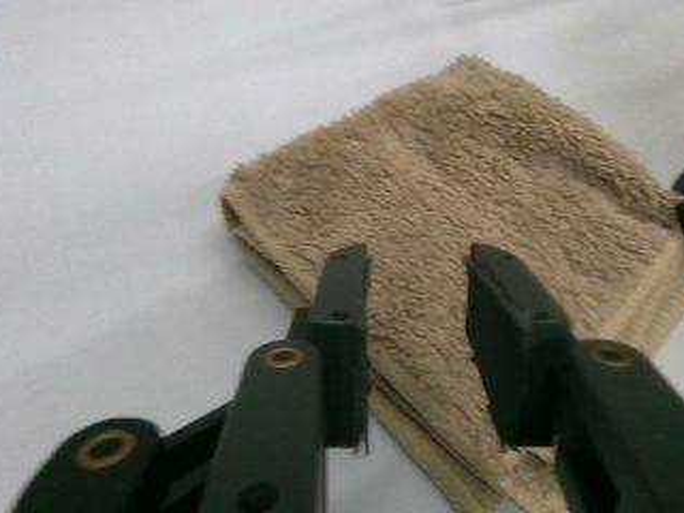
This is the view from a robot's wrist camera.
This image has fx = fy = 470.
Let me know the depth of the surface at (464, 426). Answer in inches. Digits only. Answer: 4.1
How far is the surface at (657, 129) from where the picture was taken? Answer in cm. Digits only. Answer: 21.9
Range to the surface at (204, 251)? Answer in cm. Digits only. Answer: 15.9
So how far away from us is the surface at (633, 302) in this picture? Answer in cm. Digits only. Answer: 13.5
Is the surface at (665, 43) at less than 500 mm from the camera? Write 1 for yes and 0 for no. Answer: 1
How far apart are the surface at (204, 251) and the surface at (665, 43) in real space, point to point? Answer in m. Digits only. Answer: 0.287
